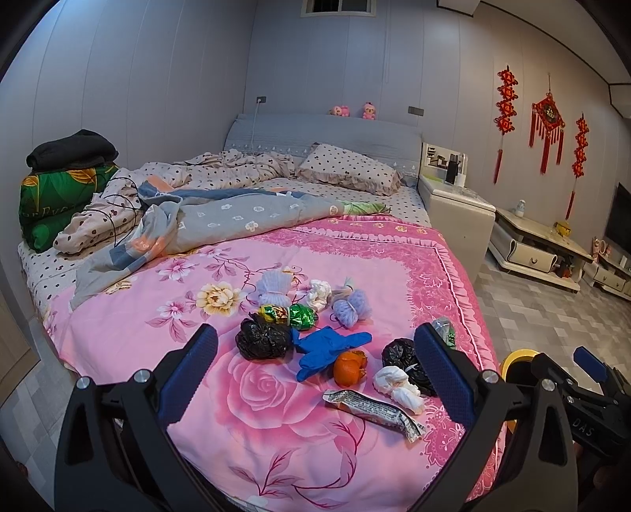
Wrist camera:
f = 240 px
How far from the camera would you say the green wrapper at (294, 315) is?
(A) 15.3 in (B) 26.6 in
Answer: (A)
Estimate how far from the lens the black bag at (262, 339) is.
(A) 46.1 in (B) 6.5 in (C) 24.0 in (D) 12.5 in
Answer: (D)
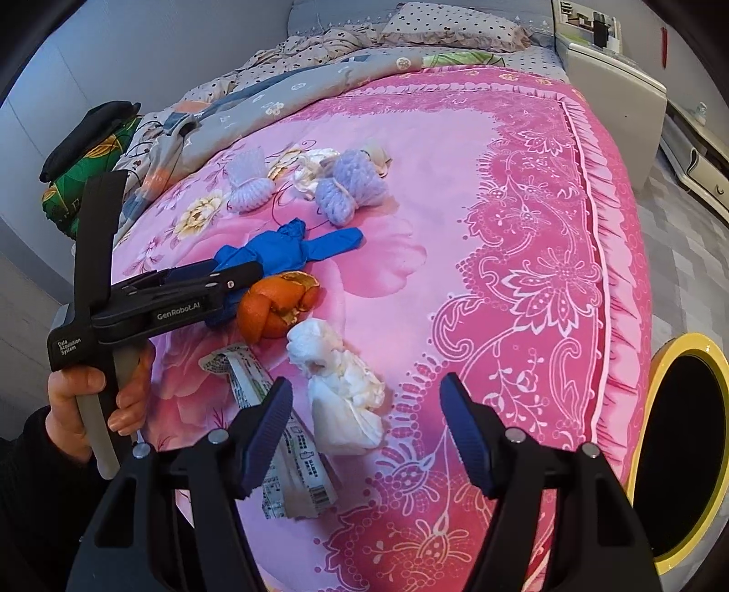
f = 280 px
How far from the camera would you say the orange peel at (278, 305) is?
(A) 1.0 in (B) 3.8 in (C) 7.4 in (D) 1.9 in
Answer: (C)
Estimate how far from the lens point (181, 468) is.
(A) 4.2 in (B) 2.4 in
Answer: (B)
